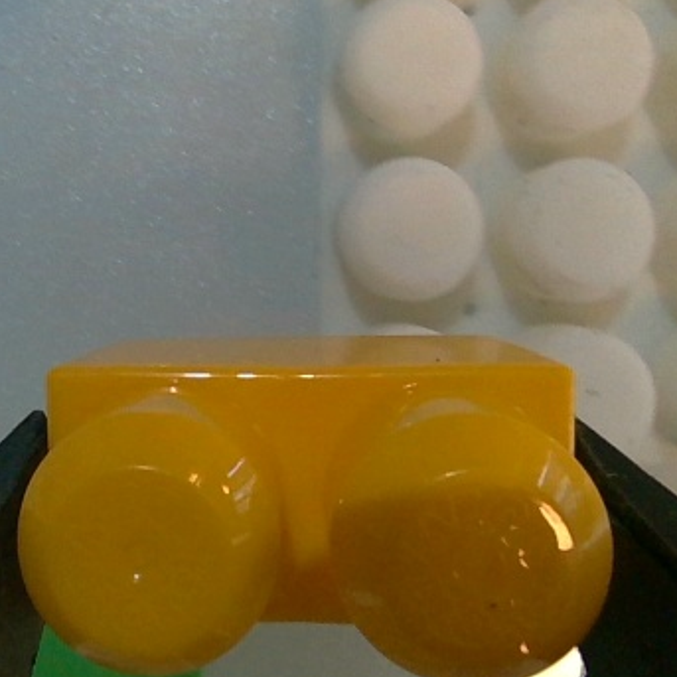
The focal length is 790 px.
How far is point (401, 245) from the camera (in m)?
0.143
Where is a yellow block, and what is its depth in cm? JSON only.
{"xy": [389, 486], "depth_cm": 7.3}
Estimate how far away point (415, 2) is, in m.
0.145
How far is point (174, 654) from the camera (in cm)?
7.2
